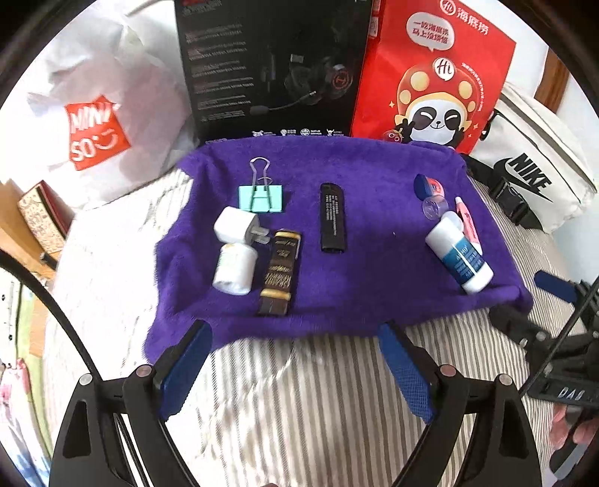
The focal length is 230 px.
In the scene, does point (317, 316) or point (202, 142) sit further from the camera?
point (202, 142)

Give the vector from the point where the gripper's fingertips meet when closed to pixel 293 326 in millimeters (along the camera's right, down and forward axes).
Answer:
(-1, 7, 10)

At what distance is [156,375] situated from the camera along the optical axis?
2.57 inches

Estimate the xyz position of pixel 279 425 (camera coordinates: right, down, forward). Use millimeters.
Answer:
(-12, 122, 138)

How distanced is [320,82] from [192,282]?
0.843 feet

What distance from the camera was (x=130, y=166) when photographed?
0.20 meters

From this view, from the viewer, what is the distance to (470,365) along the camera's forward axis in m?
0.15

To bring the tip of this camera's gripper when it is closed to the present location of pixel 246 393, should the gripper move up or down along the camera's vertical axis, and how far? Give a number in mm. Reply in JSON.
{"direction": "down", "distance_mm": 65}

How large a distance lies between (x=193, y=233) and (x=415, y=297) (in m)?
0.20

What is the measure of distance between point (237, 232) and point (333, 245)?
0.266ft

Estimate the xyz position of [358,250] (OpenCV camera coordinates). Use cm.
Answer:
(5.7, -0.9, 20.5)

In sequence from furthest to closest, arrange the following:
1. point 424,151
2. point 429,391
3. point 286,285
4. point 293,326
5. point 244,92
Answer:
1. point 424,151
2. point 244,92
3. point 286,285
4. point 293,326
5. point 429,391

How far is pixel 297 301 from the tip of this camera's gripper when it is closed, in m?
0.05

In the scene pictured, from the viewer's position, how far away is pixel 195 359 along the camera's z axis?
0.288ft

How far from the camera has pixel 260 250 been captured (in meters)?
0.20

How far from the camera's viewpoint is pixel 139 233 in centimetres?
21.7

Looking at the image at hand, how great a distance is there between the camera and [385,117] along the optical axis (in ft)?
0.79

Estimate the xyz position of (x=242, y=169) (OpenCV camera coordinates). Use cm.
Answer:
(-6.0, -10.2, 24.1)

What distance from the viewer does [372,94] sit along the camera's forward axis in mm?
218

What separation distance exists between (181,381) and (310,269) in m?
0.14

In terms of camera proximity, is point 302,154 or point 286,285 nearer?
point 286,285

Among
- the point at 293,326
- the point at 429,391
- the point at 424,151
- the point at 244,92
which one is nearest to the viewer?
the point at 429,391

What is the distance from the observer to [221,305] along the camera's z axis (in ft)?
0.55

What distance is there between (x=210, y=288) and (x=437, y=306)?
0.579 feet

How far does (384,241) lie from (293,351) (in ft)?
0.43

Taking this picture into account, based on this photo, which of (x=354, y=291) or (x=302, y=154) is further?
(x=302, y=154)

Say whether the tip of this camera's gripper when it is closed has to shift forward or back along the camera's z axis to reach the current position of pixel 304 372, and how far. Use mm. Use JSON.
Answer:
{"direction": "forward", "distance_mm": 29}
